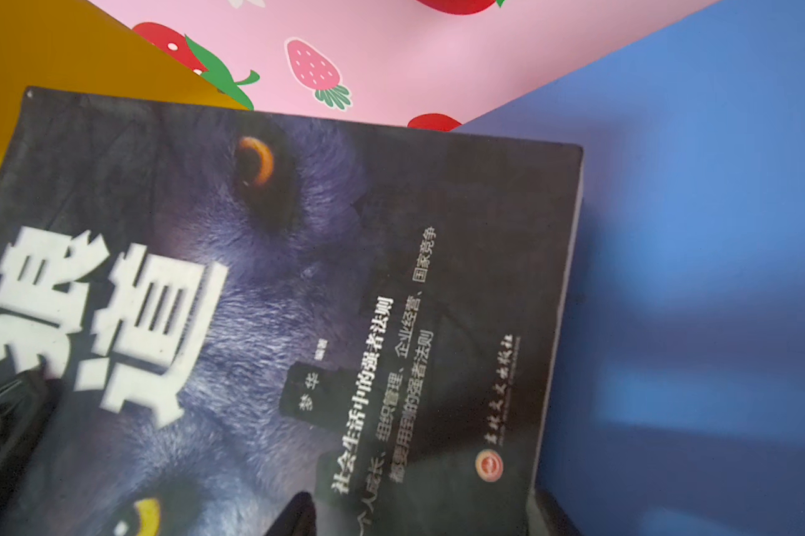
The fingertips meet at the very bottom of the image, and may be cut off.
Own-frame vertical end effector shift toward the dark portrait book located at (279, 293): up
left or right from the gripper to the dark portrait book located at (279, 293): left
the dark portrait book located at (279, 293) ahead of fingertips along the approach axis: 2 in
